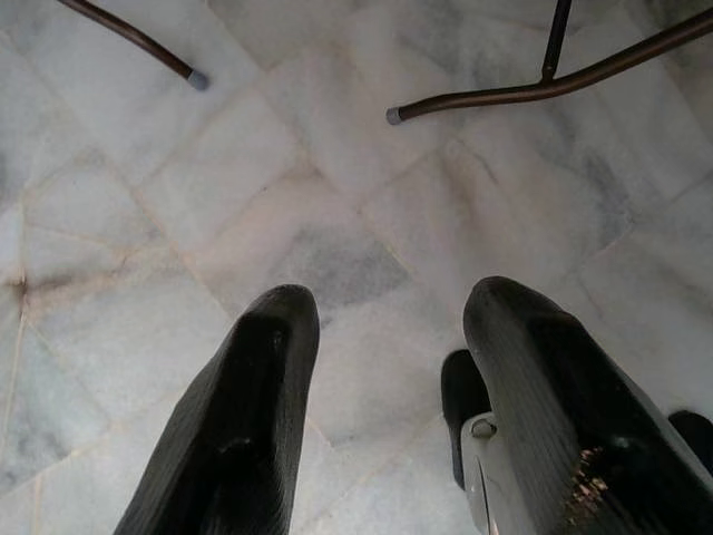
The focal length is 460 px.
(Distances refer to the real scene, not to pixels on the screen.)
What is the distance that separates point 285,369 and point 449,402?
610 millimetres

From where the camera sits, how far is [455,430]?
2.040 feet

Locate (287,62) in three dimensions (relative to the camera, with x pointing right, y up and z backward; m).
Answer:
(-0.123, 0.344, -0.756)

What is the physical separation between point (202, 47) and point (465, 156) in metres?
0.48

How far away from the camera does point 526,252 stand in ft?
2.28

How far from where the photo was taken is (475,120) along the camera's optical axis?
2.403 feet

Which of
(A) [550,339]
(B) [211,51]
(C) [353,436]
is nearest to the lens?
(A) [550,339]

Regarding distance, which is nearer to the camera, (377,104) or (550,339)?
(550,339)

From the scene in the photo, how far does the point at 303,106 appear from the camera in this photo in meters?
0.74

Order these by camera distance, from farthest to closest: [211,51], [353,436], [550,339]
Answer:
[211,51] > [353,436] > [550,339]

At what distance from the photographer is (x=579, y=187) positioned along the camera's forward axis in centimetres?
71.2

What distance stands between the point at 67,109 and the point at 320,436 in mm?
685

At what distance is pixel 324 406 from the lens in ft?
2.18

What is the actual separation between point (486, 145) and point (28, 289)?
0.76 metres

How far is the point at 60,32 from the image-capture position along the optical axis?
0.81 meters

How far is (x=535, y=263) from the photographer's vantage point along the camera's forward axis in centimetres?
69.1

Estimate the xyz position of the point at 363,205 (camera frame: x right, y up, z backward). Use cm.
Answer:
(0.4, 9.7, -70.9)

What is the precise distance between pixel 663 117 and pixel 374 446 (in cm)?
70.3

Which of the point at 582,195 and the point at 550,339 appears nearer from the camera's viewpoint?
the point at 550,339

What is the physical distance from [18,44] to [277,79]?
49.1 cm

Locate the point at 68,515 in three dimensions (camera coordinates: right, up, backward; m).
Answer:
(-0.424, -0.358, -0.653)

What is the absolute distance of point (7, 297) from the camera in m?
0.70
